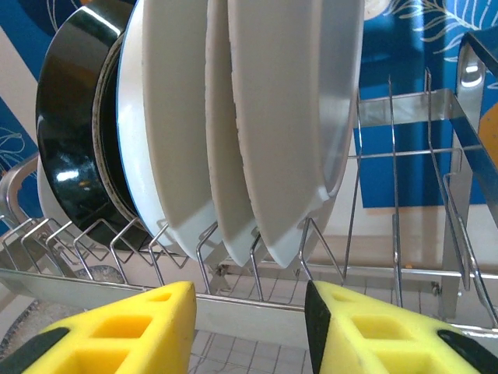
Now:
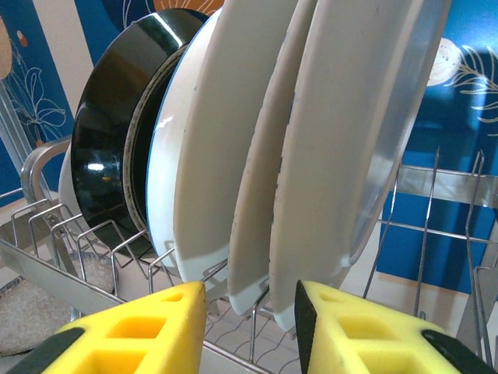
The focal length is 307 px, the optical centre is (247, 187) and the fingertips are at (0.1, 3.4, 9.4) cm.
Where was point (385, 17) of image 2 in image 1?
out of view
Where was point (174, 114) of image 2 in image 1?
[132, 98]
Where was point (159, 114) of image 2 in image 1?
[118, 103]
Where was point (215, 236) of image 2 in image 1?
[199, 198]
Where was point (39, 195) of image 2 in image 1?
[22, 218]
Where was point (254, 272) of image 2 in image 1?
[243, 219]
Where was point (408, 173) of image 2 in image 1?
[369, 107]
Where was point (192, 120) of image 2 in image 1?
[148, 93]
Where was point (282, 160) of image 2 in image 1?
[235, 106]
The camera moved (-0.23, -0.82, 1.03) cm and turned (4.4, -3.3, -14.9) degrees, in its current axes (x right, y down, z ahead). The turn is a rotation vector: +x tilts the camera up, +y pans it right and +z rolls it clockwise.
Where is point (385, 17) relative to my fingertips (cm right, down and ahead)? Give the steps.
Match in image 1: out of view, so can't triangulate
Depth ≈ 8.3 cm
Right of the camera = (x − centre x) × depth / focal length = (385 − 247) × 8.3 / 307 = 3.7 cm
Down from the camera = (y − centre y) × depth / focal length = (17 − 187) × 8.3 / 307 = -4.6 cm
From the fingertips = (right, down, depth) − fingertips = (3.7, -4.6, 8.3) − (0.1, 3.4, 9.4) = (3.6, -8.0, -1.1) cm
Between the fingers? no
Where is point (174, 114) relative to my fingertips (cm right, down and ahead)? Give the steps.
Match in image 1: (132, 98)
Lens distortion: small, but there's too little parallax to triangulate reliably
Depth ≈ 13.6 cm
Right of the camera = (x − centre x) × depth / focal length = (174 − 247) × 13.6 / 307 = -3.2 cm
Down from the camera = (y − centre y) × depth / focal length = (114 − 187) × 13.6 / 307 = -3.2 cm
From the fingertips = (right, down, depth) − fingertips = (-3.2, -3.2, 13.6) − (0.1, 3.4, 9.4) = (-3.3, -6.6, 4.2) cm
Between the fingers? no
